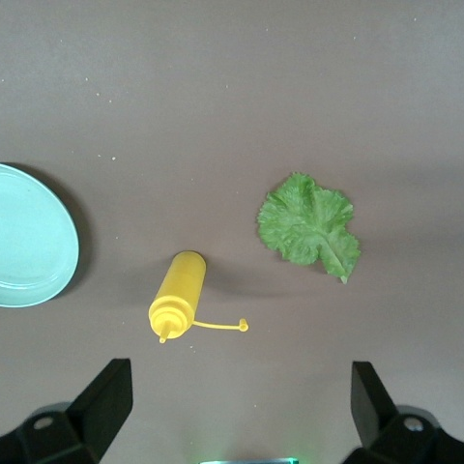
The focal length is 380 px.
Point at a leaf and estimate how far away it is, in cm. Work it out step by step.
Position in the image: (303, 217)
Opposite edges: (265, 201), (357, 248)
Size in pixels = sqrt((357 - 265)^2 + (248 - 201)^2) = 103 px
True size ≈ 14.2 cm
Distance from the camera = focal length * true size / size in pixels = 380 * 14.2 / 103 = 52.4 cm
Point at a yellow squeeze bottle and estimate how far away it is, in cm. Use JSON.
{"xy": [174, 304], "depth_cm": 38.3}
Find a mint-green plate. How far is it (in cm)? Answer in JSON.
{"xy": [17, 232], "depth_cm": 49.6}
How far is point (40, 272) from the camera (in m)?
0.515
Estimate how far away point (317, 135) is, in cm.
47.0
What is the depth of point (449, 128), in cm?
47.0
